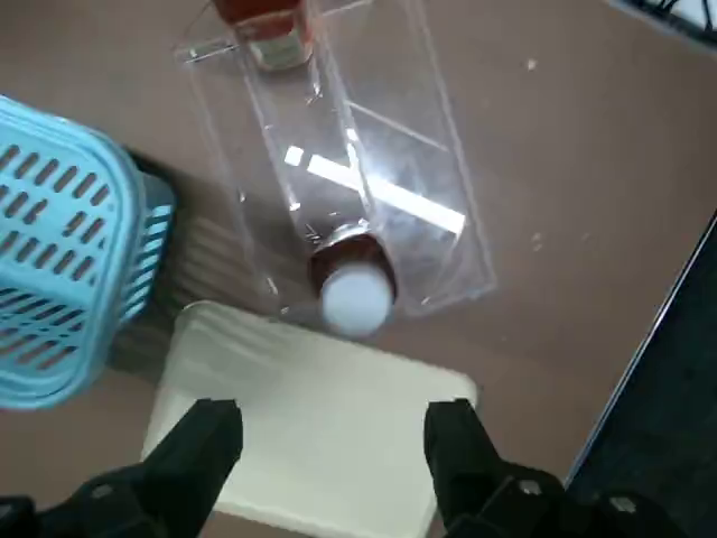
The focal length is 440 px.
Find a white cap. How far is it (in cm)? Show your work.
Pixel: (356, 294)
Endpoints: (356, 263), (356, 336)
Apparent size = 336 - 263 = 73 px
Actual size ≈ 4.1 cm
Distance from the camera = focal length * actual size / apparent size = 440 * 4.1 / 73 = 24.7 cm
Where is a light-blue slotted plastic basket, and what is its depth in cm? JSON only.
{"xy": [85, 219], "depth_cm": 49.7}
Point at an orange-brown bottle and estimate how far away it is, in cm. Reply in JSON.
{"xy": [272, 27], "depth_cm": 31.0}
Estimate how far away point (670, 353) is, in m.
0.531
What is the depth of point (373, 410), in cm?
54.9
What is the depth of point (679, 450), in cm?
51.6
